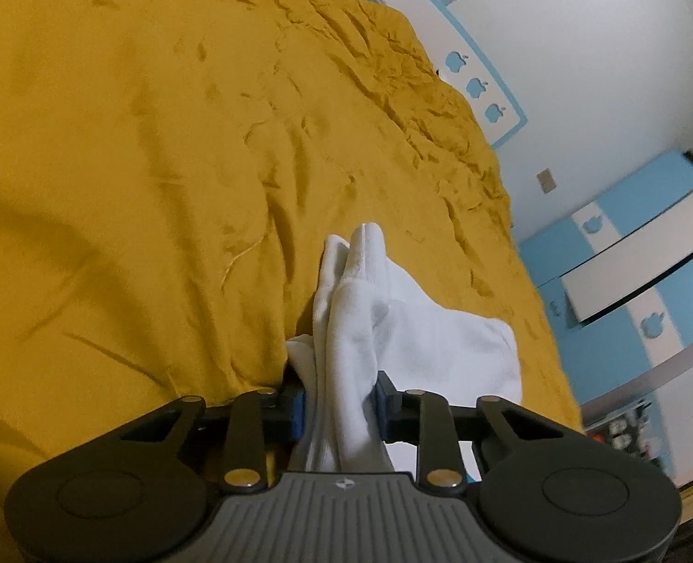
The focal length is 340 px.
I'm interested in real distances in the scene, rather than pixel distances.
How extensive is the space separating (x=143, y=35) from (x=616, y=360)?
2000mm

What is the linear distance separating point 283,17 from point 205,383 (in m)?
0.710

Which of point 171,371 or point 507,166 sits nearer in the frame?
point 171,371

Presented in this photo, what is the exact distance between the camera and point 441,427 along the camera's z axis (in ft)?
0.266

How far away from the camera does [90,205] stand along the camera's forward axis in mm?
93

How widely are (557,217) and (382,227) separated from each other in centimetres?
229.1

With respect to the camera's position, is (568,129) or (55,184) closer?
(55,184)

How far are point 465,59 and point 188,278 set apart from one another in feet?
5.697

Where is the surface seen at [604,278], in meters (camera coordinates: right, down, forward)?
(1.493, -0.032, 1.587)

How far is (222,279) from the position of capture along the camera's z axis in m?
0.130

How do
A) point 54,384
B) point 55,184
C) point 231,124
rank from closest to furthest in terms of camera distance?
point 54,384, point 55,184, point 231,124

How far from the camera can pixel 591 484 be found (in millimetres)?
47

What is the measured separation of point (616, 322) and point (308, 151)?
6.241ft

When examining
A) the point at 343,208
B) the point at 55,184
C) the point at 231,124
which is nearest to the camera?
the point at 55,184

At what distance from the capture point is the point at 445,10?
1173 mm

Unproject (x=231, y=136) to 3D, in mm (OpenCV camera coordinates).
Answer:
(-67, -86, 183)

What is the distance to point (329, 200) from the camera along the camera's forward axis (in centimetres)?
23.7

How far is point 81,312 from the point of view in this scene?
7.8cm

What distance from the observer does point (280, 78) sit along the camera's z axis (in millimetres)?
304

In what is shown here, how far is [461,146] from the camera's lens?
3.463 ft

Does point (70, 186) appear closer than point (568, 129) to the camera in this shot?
Yes

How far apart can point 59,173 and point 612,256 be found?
2266mm

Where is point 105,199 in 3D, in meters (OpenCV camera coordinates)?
(-0.086, -0.030, 0.099)
